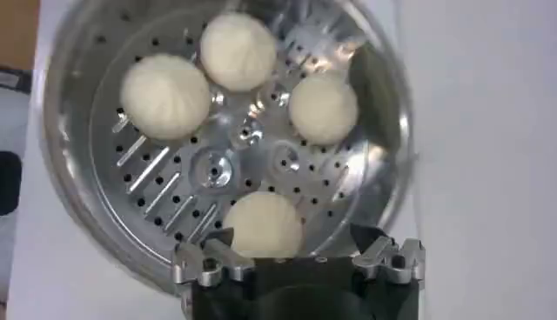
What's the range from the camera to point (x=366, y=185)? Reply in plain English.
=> About 28.9 cm from the camera.
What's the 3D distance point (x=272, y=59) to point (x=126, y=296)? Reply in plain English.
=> Approximately 34.7 cm.
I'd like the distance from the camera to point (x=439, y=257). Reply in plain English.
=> Roughly 46.4 cm.
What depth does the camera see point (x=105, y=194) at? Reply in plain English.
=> About 23.7 cm.
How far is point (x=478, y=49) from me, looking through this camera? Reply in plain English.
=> I'd say 52.3 cm.
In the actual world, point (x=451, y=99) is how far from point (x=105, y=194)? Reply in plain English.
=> My estimate is 53.9 cm.
